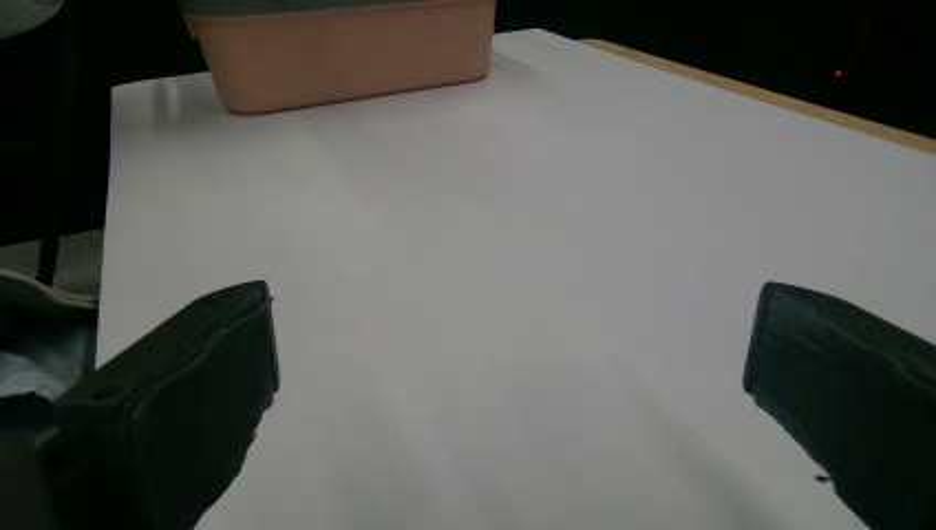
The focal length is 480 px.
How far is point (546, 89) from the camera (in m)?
0.439
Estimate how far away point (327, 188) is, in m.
0.287
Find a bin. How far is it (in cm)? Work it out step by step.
Position in the image: (341, 56)
Opposite edges: (206, 57), (488, 57)
Apparent size = 488 - 206 = 282 px
Actual size ≈ 23.9 cm
Distance = focal length × actual size / apparent size = 480 × 23.9 / 282 = 40.7 cm
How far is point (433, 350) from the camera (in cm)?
18.1
